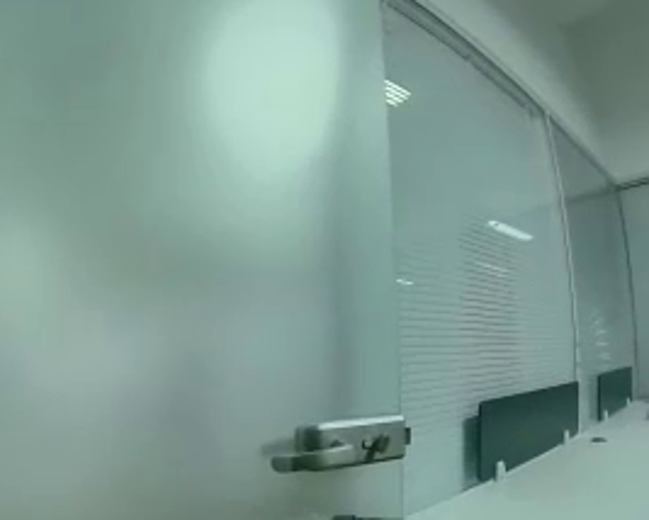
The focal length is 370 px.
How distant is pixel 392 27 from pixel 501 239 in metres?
0.76

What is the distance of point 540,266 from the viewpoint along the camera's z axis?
1305mm

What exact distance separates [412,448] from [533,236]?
38.44 inches

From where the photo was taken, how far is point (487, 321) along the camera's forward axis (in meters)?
1.03

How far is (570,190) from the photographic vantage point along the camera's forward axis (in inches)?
64.17

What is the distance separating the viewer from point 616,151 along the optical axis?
225.1cm

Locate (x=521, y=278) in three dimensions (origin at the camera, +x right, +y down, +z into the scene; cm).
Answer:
(69.2, 4.4, 119.8)

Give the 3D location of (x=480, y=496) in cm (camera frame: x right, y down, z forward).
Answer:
(39.0, 57.8, 73.6)

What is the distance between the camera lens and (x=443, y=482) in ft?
2.63

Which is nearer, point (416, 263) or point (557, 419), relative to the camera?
point (416, 263)

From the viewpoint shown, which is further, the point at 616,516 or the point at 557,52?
the point at 557,52

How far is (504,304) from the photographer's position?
1106 millimetres

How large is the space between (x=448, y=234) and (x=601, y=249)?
1422mm

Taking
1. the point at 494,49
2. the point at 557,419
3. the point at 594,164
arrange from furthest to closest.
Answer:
the point at 594,164 → the point at 494,49 → the point at 557,419

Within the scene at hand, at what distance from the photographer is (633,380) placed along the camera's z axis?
5.843 ft

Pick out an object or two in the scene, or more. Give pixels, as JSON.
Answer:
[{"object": "lever handle", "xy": [346, 445]}]

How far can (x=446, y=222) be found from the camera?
101.0 cm

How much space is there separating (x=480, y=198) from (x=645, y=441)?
108.8 centimetres
